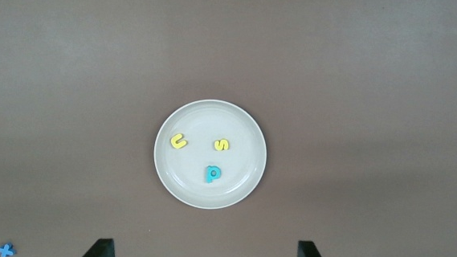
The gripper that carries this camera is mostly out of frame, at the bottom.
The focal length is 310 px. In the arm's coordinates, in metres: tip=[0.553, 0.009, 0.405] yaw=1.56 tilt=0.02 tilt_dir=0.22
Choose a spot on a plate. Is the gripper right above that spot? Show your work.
Plate: pixel (210, 147)
Where the gripper would land: (219, 137)
Offset right in the image ≈ -0.019 m
Offset up in the image ≈ -0.018 m
Image right, in the arm's axes = (cos(yaw), sin(yaw)) = (cos(1.56), sin(1.56)) = (0.011, 1.000)
Image up, in the arm's axes = (-sin(yaw), cos(yaw)) = (-1.000, 0.011)
Move = offset right × image right + offset up × image up = -0.019 × (0.011, 1.000) + (-0.018) × (-1.000, 0.011) = (0.018, -0.019) m
Goal = tip + move = (0.553, 0.009) + (0.018, -0.019) = (0.571, -0.010) m
Length of the move = √(0.018² + (-0.019)²) = 0.026 m
Lined up (within 0.02 m)? 0.026 ≥ 0.02, so no
